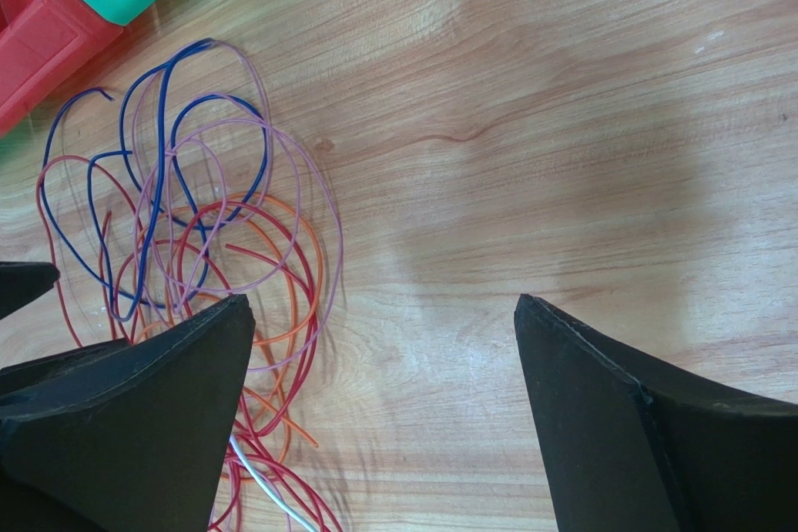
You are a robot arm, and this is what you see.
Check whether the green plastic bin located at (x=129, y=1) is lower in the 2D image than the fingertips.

no

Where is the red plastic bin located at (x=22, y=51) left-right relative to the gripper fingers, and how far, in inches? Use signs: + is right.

-6.5

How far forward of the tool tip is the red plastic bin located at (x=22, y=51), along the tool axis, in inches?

5.2

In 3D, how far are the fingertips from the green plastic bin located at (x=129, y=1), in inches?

6.5

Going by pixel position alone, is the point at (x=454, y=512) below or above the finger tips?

below

